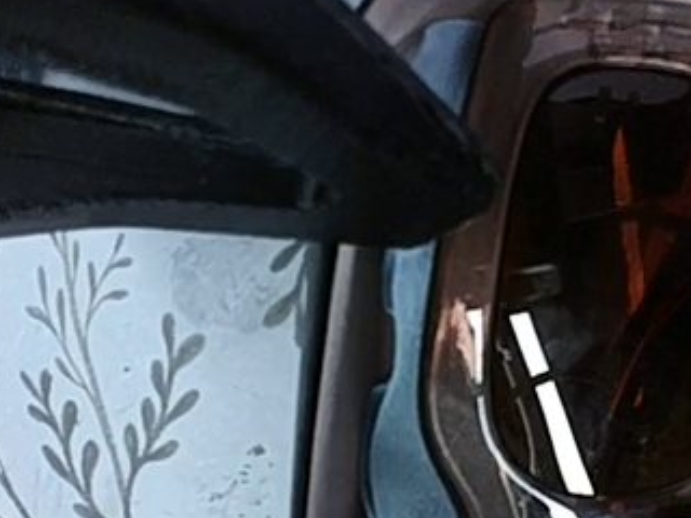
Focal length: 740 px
Q: For this image, determine the depth of the surface at column 685, row 458. Use millimetres. Answer in JSON.
A: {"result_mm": 77}
Q: For this image, determine the depth of the surface at column 432, row 119. Use millimetres. Answer in JSON.
A: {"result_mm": 62}
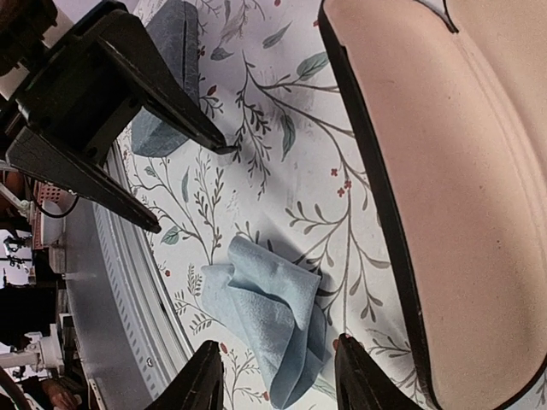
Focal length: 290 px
Q: For this image, determine the depth of the surface at column 507, row 167. Use millimetres. Answer in JSON.
A: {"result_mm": 86}
Q: For this image, determine the depth of the surface at column 132, row 184. Use millimetres. Answer in JSON.
A: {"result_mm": 302}
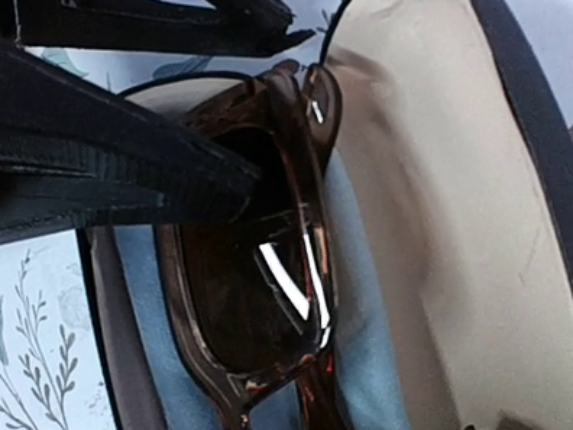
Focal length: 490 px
Q: For this image, determine the depth of the surface at column 3, row 233. Use millimetres. Answer in JSON.
A: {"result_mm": 94}
Q: For this image, determine the depth of the surface at column 210, row 164. Use millimetres. Answer in JSON.
A: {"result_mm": 83}
